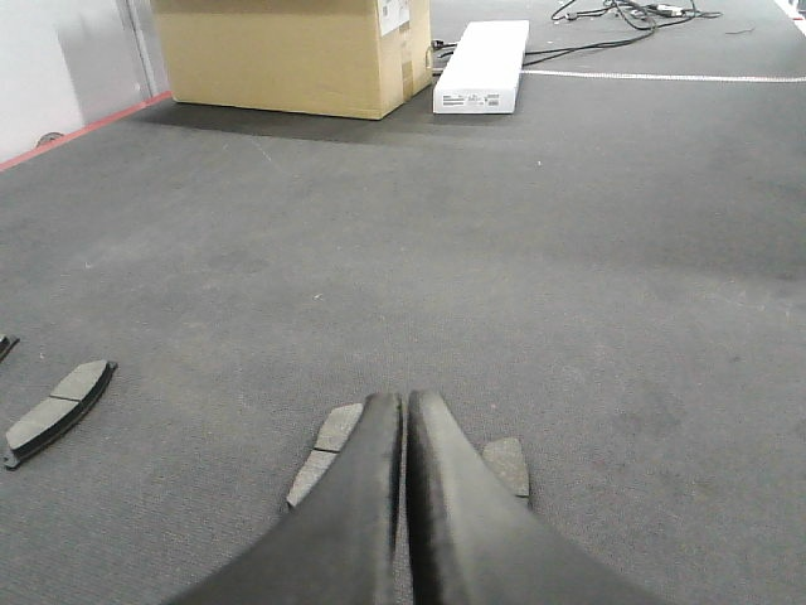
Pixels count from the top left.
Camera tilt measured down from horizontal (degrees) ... 34 deg
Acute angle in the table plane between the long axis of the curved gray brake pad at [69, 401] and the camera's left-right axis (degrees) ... 68 deg
